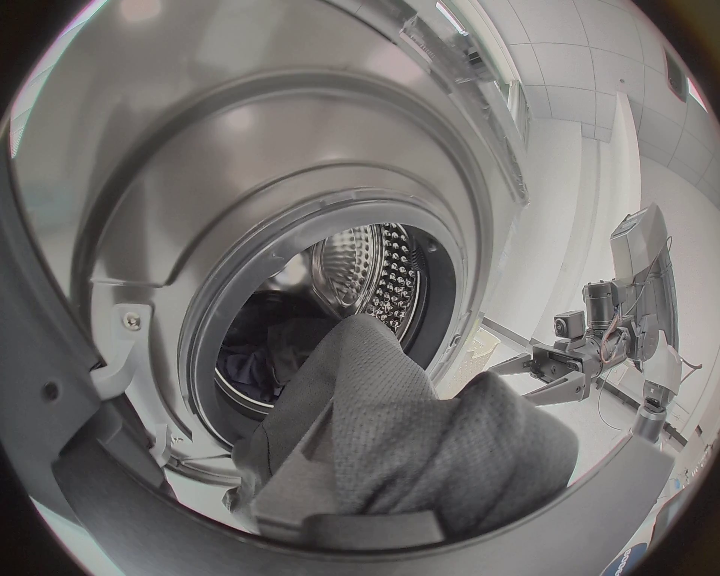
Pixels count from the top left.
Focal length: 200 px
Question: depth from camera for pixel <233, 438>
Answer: Approximately 12.2 cm

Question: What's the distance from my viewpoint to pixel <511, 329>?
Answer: Approximately 191.3 cm

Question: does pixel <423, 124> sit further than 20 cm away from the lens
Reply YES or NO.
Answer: NO

